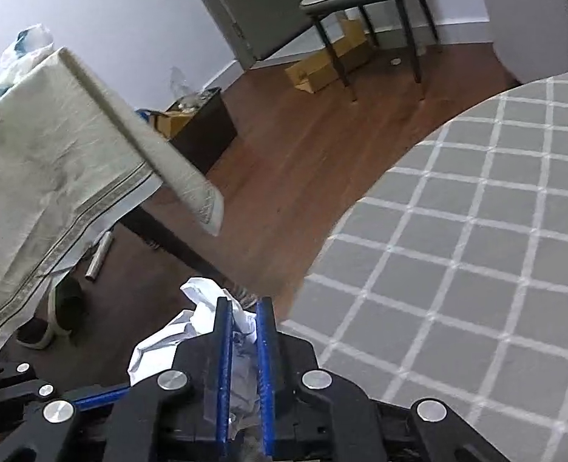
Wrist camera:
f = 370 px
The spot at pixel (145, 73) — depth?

The depth is 1.8 m.

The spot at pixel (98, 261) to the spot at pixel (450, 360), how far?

Looks like 1.5 m.

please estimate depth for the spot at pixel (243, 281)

Somewhere near 1.0 m.

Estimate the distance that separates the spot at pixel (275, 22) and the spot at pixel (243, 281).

Straight line: 2.0 m.

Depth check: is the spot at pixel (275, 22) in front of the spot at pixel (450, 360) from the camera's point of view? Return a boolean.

False

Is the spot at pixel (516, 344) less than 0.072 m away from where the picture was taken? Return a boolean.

False

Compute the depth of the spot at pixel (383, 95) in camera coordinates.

1.3 m.

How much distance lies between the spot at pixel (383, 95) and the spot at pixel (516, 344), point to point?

Roughly 1.3 m in a straight line.

